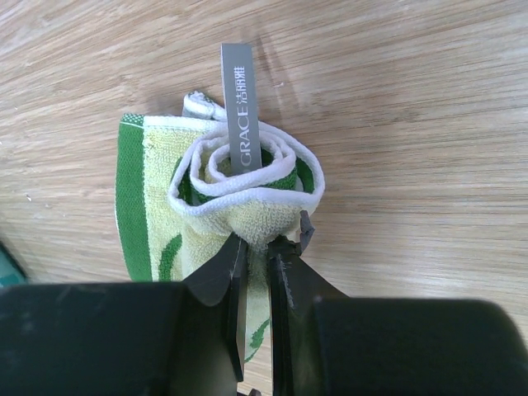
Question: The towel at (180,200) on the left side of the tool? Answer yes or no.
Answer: yes

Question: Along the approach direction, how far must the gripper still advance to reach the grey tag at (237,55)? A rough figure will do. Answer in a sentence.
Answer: The gripper's remaining advance to be level with the grey tag at (237,55) is 4 centimeters.

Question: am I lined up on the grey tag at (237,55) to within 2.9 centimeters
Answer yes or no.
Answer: no

